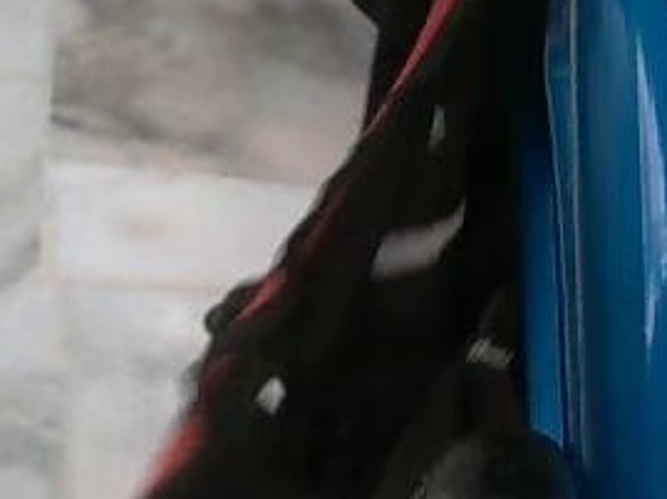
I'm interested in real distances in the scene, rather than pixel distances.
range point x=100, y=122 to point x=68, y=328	21.1 cm
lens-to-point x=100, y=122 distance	97.6 cm
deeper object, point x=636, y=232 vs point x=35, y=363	point x=35, y=363
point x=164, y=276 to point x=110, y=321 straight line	5.9 cm
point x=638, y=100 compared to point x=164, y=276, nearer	point x=638, y=100
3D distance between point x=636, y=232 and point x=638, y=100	1.0 cm
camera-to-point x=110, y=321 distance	86.6 cm
